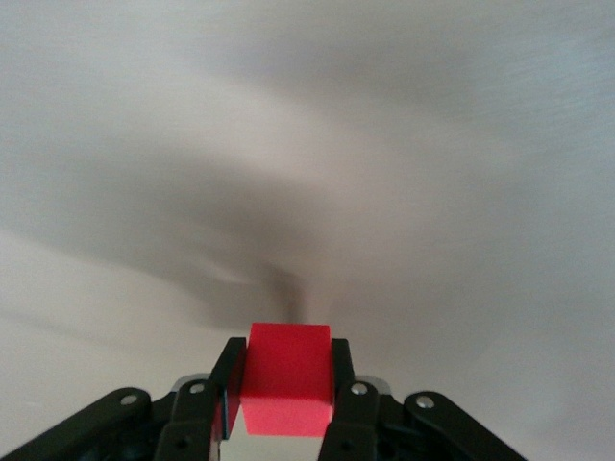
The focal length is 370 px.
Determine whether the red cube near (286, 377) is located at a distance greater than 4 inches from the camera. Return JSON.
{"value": true}
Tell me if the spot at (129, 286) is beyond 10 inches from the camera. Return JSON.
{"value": false}
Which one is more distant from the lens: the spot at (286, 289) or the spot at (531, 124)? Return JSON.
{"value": "spot at (286, 289)"}
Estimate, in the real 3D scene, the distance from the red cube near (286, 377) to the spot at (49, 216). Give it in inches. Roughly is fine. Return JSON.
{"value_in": 5}
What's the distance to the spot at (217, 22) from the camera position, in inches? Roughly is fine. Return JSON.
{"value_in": 5}
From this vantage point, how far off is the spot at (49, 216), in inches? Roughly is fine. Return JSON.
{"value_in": 7}
